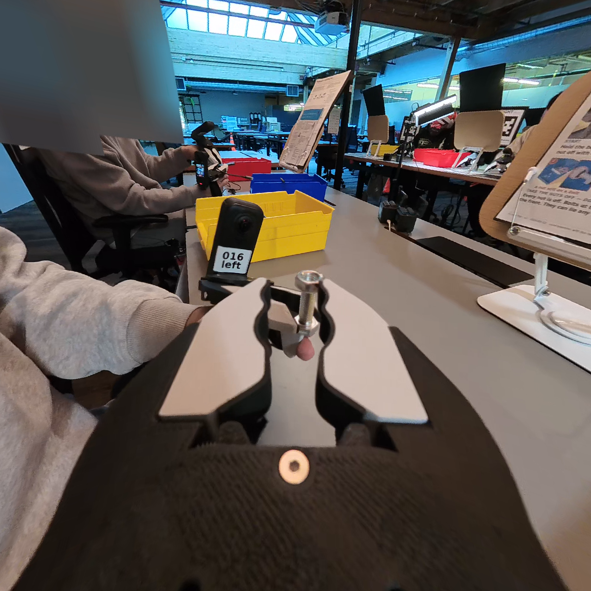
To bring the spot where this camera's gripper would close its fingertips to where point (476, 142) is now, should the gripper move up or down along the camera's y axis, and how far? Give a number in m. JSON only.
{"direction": "up", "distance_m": 1.047}

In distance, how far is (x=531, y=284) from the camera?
0.504 metres

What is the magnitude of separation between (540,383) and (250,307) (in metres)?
0.395

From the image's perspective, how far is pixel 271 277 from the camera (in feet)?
1.674

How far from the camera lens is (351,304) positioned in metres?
0.107

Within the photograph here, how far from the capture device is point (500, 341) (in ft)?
1.206

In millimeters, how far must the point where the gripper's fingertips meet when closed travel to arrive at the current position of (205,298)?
103

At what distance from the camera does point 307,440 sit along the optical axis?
0.248 meters

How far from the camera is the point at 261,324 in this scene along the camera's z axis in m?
0.099

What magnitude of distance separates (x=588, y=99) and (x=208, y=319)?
21.14 inches

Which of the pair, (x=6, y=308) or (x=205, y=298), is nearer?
(x=205, y=298)

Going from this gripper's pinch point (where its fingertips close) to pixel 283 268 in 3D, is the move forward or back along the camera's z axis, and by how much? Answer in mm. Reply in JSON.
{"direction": "forward", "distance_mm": 399}

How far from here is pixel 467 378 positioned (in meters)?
0.312

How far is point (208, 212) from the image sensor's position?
64.6 centimetres

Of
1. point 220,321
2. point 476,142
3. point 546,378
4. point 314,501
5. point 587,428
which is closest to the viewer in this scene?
point 314,501

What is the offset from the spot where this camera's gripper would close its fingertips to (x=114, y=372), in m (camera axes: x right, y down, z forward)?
(-0.217, 0.099, 0.151)

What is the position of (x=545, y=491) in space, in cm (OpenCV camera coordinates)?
(21.7, 17.0, 21.5)

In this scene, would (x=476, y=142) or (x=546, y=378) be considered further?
(x=476, y=142)

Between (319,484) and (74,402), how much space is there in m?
0.393

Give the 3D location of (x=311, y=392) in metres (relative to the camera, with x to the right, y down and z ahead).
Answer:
(0.019, 0.114, 0.292)

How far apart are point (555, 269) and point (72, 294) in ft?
7.931

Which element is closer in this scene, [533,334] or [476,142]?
[533,334]

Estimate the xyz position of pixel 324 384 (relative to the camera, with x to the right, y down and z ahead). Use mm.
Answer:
(9, 26, 72)

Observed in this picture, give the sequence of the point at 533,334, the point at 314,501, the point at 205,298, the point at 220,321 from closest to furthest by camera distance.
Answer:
1. the point at 314,501
2. the point at 220,321
3. the point at 205,298
4. the point at 533,334

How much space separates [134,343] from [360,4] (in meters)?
1.872

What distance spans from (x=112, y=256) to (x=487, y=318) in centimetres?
127.8

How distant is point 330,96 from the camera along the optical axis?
45.48 inches
